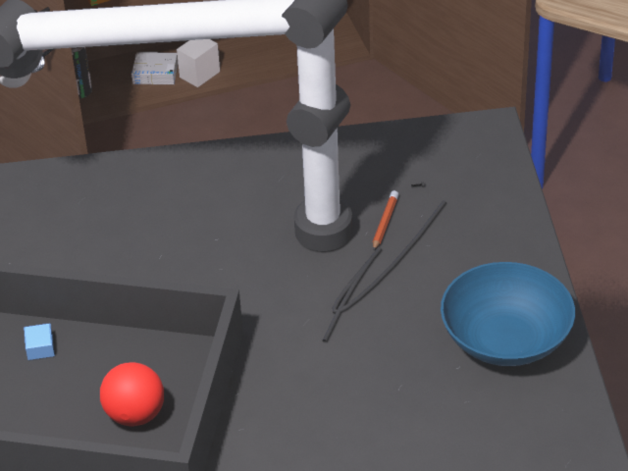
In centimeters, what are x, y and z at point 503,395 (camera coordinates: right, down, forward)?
(21.7, 18.3, 212.3)

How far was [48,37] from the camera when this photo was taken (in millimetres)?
2115

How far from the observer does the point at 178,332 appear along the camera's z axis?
2.207 meters

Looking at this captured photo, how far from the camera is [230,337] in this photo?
2.130 m

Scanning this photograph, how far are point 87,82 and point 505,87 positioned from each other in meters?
0.892

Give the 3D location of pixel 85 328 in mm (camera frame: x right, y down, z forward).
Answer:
(-272, 110, 2218)

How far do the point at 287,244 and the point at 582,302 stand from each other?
51.44 inches

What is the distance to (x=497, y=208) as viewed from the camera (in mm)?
2347

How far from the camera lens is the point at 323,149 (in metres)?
2.201

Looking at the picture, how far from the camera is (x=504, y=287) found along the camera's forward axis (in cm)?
221.7

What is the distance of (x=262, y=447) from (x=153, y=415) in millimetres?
127

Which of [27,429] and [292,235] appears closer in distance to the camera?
[27,429]

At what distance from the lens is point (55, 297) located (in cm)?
220.5

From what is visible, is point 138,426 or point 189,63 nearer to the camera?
point 138,426

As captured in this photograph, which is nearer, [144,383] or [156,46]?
[144,383]

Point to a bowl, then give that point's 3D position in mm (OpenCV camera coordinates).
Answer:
[507, 313], at (230, 93, 2210)

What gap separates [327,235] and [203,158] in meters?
0.245

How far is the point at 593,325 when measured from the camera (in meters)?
3.456

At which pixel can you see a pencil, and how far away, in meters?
[385, 219], 2.326 meters
